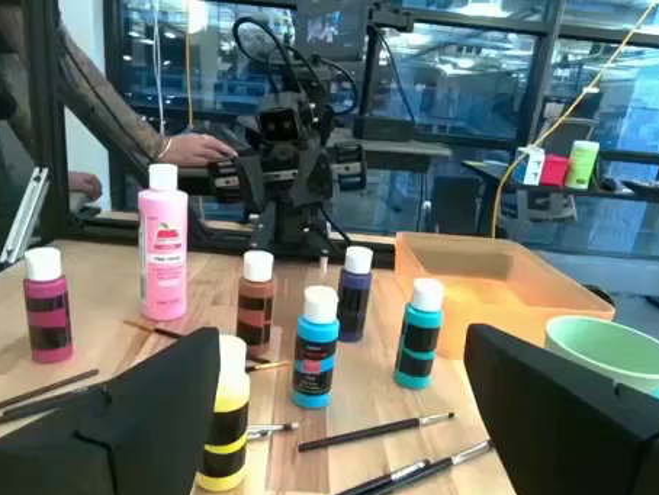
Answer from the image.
If a laser pointer's dot moved from the small paint bottle located at 318,324 to the tall pink bottle located at 163,201 on a screen displaying this picture, would it travel left or right?
Left
Moving sideways, through which edge could the yellow bottle located at 221,472 leave the frame only after the longer trip: left or right?
Right
Were the small paint bottle located at 318,324 swapped with the tall pink bottle located at 163,201, would the small paint bottle located at 318,324 move toward the left side of the frame?
Yes
If the items were numbered upward starting from the bottom of the picture, which of the small paint bottle located at 318,324 or the yellow bottle located at 221,472 gets the smaller number?
The yellow bottle
Would the yellow bottle located at 221,472 be cut away before the middle if you cropped the photo bit by bit from its right side?
No
